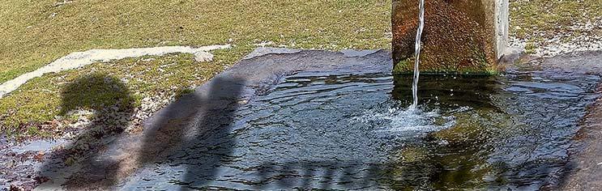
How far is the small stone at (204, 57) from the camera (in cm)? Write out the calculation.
Edges: (194, 56), (213, 56)
Real size: about 32.8 cm
Size in pixels = 213 - 194 = 19 px
Focal length: about 690 px
Depth = focal length * real size / size in pixels = 690 * 32.8 / 19 = 1191.2 cm
